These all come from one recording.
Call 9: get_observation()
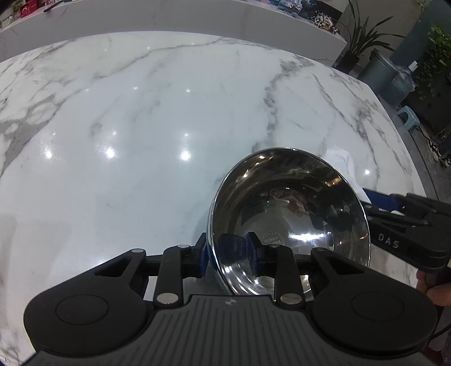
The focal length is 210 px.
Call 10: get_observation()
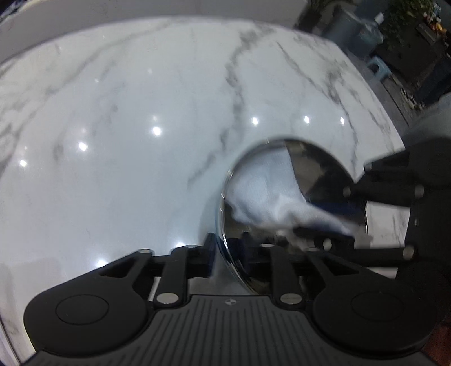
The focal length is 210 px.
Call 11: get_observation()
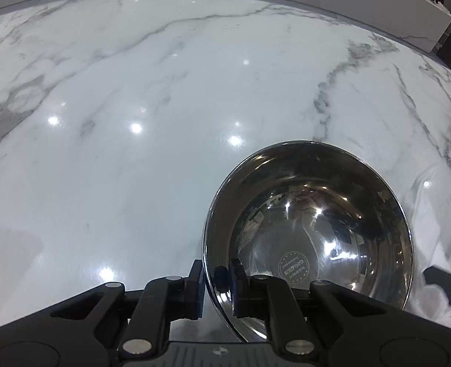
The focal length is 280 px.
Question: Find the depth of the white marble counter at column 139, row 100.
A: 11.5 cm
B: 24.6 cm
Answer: B

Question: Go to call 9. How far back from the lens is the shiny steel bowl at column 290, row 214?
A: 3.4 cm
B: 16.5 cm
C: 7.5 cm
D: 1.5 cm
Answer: B

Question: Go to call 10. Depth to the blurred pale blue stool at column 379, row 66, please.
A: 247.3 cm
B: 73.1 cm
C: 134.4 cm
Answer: C

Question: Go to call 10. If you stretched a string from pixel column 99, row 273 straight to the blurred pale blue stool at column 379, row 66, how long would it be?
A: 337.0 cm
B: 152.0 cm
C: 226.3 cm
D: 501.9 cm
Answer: C

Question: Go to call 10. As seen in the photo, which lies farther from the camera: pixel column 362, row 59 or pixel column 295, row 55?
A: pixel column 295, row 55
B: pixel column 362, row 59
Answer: B

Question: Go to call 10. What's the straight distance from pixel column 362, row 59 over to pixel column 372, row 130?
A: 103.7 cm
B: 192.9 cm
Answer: B

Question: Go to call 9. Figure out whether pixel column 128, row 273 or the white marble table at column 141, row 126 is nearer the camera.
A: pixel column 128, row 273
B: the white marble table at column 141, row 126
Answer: A

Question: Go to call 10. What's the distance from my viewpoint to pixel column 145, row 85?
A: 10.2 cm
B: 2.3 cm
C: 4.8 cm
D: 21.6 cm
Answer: D

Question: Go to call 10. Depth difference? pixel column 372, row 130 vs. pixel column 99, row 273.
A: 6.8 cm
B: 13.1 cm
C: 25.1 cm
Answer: C

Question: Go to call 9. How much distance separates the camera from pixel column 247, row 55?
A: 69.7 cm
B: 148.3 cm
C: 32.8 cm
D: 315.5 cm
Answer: C

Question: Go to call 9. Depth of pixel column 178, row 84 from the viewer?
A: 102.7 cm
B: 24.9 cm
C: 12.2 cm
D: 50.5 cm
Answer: B

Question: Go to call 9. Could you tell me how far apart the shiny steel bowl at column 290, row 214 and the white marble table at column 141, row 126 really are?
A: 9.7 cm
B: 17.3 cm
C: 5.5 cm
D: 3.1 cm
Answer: B

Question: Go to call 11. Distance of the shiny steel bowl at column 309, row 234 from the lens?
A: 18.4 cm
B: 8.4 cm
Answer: A

